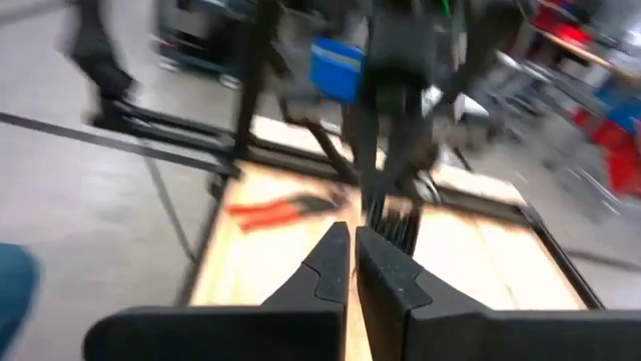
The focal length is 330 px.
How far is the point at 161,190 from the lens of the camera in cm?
150.6

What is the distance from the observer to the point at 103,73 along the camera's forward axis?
1.720 ft

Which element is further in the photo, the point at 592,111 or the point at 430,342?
the point at 592,111

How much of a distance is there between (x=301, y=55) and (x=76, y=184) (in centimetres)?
185.4

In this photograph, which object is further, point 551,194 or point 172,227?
point 551,194

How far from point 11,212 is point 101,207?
284 millimetres

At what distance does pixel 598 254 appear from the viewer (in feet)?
7.431

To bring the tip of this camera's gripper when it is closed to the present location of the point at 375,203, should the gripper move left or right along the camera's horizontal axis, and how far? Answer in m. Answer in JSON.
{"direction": "right", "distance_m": 0.027}

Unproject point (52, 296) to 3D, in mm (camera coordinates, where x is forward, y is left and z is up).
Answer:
(1038, 872, -368)

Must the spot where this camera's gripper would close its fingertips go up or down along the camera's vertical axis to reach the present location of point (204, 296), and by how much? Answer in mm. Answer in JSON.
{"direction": "down", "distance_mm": 129}

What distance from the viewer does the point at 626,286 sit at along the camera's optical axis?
6.812 feet

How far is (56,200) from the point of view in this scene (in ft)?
4.275

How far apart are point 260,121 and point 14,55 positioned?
7.092 ft

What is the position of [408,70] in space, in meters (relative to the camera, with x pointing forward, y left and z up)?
(0.235, -0.062, 0.081)

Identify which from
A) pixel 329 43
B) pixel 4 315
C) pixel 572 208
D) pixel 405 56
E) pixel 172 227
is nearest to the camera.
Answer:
pixel 405 56

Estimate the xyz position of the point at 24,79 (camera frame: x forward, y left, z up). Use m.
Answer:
(1.798, 1.666, 0.575)

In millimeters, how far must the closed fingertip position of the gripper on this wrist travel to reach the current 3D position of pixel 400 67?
168

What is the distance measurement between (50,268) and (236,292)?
1.059 m

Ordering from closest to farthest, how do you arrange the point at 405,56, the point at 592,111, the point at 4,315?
the point at 405,56 < the point at 4,315 < the point at 592,111

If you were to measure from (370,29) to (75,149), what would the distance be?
5.784ft

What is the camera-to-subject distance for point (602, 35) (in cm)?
335.3

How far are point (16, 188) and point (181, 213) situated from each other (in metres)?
0.634

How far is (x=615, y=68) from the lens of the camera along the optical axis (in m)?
2.695

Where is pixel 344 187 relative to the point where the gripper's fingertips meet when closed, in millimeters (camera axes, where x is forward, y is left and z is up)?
(569, -35, 9)

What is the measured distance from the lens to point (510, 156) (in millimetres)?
3091

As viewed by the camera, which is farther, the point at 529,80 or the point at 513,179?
the point at 529,80

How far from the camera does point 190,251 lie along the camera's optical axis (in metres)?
1.309
